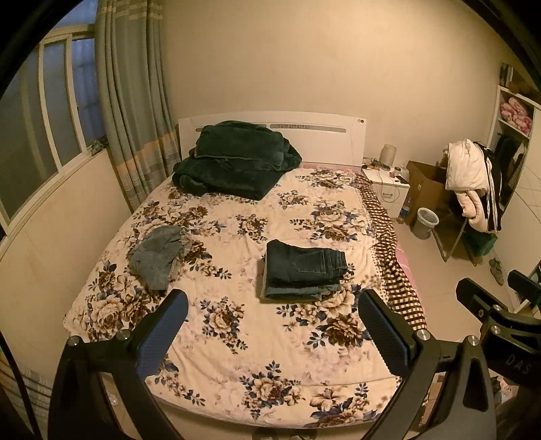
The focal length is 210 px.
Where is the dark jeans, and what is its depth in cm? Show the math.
Location: (297, 272)
Endpoints: (265, 269), (346, 271)
Span in pixels = sqrt((346 - 265)^2 + (271 - 269)^2) = 81 px
Actual span ≈ 30.8 cm
Distance = focal length * actual span / span in pixels = 210 * 30.8 / 81 = 79.9 cm
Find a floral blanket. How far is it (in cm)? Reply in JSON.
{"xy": [250, 359], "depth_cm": 63.2}
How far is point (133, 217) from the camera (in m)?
1.219
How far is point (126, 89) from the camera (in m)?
1.002
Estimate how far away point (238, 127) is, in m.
1.634
